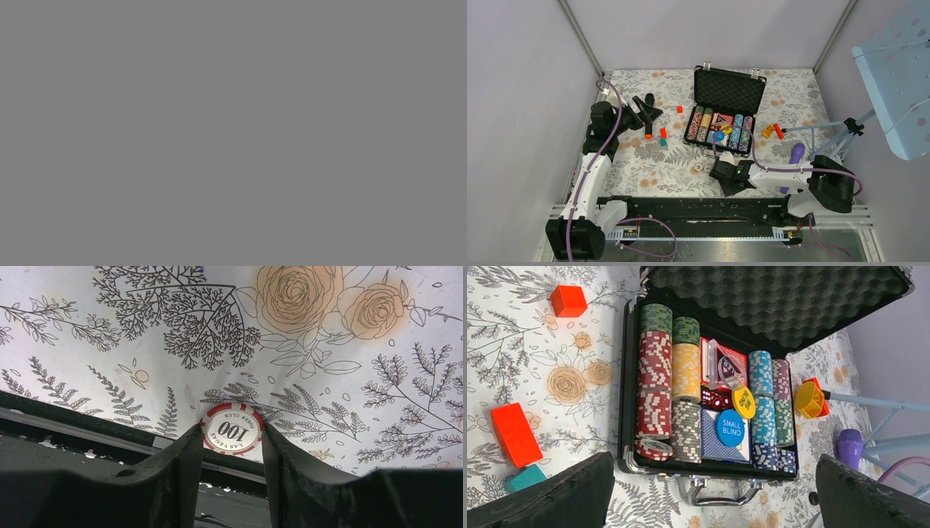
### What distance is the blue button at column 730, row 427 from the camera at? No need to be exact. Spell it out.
Four hundred sixty-four millimetres

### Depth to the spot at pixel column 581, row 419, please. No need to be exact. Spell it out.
Three hundred seventy-one millimetres

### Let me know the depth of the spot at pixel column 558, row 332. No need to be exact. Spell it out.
Three hundred eighty millimetres

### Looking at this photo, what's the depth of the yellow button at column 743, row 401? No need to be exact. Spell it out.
Four hundred eighty-nine millimetres

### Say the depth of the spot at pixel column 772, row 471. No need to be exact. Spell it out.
Four hundred eighty-four millimetres

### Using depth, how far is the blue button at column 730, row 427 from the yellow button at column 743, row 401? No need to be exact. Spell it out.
Forty-seven millimetres

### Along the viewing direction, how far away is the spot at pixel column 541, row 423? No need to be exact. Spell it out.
Three hundred forty-four millimetres

